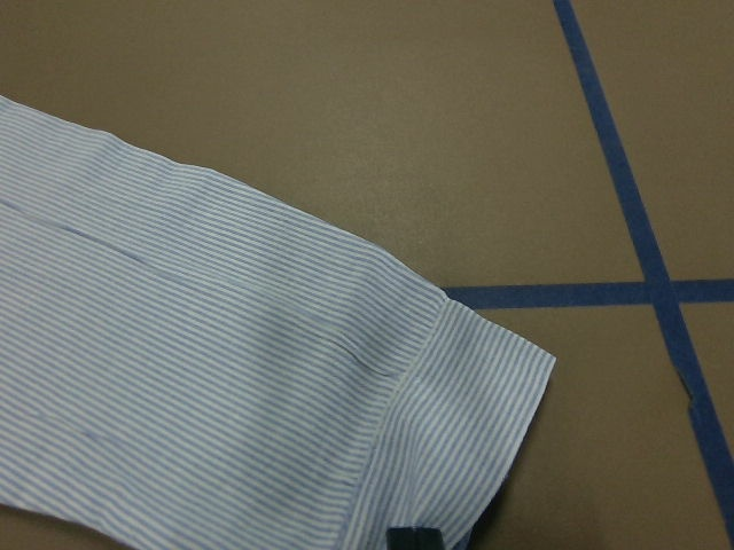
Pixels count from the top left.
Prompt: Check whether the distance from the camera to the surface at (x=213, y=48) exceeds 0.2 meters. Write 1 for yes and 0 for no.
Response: 1

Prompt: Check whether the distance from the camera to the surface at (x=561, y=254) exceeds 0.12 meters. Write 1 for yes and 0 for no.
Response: 1

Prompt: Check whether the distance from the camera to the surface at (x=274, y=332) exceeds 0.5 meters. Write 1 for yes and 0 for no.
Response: 0

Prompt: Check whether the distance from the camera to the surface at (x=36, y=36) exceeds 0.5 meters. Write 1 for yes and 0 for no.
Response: 0

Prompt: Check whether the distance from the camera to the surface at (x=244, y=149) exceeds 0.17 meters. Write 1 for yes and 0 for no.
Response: 1

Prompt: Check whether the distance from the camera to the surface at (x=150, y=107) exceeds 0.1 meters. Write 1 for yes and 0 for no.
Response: 1

